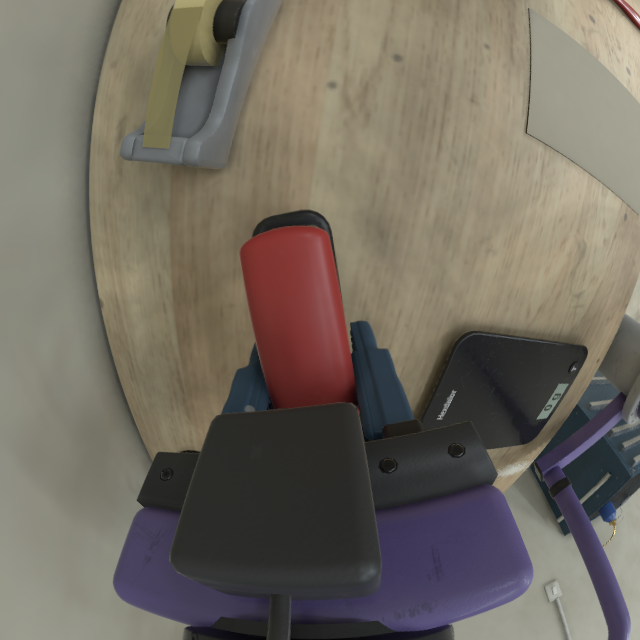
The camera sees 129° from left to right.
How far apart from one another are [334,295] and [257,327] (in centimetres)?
3.0

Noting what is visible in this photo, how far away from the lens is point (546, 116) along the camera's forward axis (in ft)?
0.473

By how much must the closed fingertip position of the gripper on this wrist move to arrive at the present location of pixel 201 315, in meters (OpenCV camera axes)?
(-0.100, -0.020, 0.074)

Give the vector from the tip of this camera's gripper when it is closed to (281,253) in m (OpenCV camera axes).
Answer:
(-0.010, -0.039, -0.064)

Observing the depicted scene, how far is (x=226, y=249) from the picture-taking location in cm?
20.6

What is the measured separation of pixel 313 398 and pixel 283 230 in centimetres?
6.3

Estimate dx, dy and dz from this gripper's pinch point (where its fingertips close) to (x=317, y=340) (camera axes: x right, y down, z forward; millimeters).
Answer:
(2, -9, -58)

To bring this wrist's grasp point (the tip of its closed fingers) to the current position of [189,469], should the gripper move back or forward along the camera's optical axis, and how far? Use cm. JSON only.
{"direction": "back", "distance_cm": 9.1}

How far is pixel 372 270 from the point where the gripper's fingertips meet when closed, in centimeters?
9.1

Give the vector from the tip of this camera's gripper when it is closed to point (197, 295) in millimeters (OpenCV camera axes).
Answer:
(-100, -37, 65)

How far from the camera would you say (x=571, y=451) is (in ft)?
0.898

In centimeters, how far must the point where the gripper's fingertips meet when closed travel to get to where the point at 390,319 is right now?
10.1

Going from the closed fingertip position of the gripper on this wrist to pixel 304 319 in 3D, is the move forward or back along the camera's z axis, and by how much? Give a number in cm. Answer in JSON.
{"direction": "back", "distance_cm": 6.0}

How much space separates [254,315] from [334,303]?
0.029m

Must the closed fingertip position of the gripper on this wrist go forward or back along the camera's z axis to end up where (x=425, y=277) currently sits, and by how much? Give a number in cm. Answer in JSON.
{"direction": "forward", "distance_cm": 6.1}

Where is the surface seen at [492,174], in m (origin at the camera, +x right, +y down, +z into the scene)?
(0.137, -0.116, 0.177)

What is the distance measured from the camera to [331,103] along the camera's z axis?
0.517ft

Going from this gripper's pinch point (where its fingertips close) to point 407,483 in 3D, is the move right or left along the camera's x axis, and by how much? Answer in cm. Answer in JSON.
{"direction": "right", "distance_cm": 2.2}

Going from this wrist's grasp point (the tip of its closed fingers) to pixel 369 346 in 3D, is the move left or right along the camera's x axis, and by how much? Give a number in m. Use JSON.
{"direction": "right", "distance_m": 0.025}

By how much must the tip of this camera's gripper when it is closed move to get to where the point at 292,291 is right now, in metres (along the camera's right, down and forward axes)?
(-0.007, -0.026, -0.062)
